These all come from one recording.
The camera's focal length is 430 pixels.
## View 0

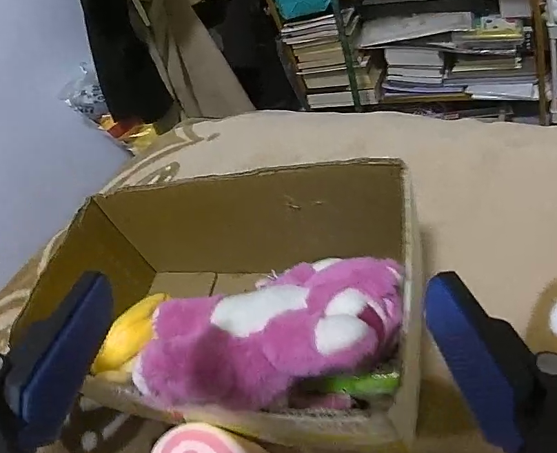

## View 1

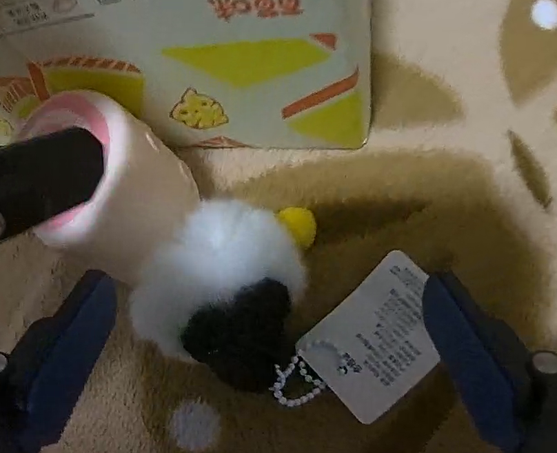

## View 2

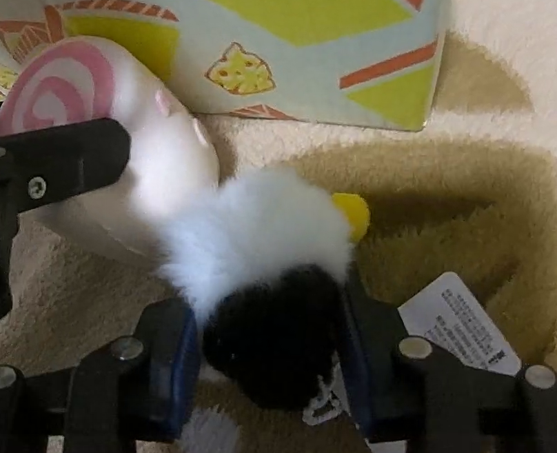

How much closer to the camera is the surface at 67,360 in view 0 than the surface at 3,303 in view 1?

9.9cm.

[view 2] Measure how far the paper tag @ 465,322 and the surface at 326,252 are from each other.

5.5cm.

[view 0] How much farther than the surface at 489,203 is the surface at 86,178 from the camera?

98.9cm.

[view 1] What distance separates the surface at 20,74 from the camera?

14.3cm.

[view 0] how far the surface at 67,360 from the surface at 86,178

138.4cm.

